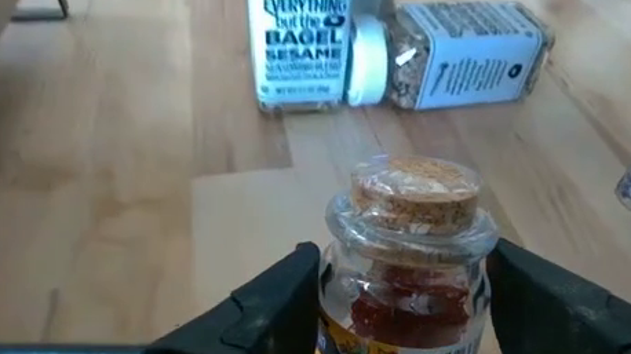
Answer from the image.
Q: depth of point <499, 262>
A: 3.5 inches.
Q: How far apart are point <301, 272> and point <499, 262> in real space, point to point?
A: 1.6 inches.
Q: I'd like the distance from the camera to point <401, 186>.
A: 3.5 inches.
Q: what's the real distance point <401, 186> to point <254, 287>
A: 1.3 inches.
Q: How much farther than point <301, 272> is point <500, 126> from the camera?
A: 5.8 inches.
